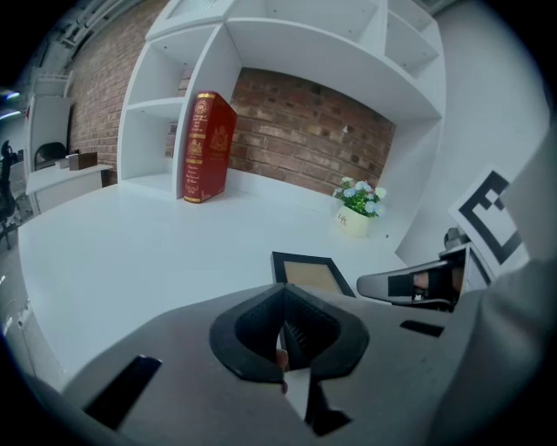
In camera coordinates, the point at 329,165 has a depth of 538 mm.
The distance from the camera to the point at 200,298 comes out to 115 mm.
Between the point at 166,220 and the point at 288,115, the one more in the foreground is the point at 166,220.
The picture puts the point at 352,292 at a depth of 177 mm.
